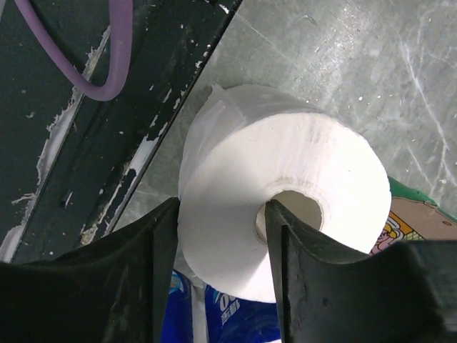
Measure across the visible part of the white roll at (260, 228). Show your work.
True span ~ 10.5 cm
Endpoints: (228, 294), (320, 110)
Span in the image = sqrt((320 - 228)**2 + (294 - 110)**2) = 206 px
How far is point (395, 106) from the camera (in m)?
0.23
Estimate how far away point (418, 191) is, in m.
0.27
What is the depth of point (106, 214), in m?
0.24
